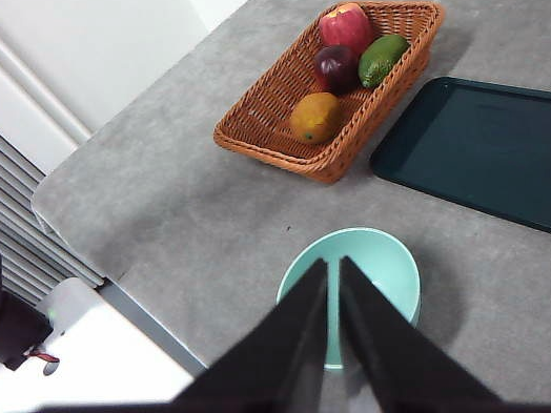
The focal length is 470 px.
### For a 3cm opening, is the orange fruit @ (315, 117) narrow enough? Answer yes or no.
no

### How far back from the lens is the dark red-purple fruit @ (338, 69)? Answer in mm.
589mm

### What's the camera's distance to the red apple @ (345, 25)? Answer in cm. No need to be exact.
62cm

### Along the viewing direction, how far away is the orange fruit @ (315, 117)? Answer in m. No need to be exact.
0.54m

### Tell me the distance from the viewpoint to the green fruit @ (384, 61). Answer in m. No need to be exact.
0.57m

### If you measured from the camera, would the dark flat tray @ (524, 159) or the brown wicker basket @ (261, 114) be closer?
the dark flat tray

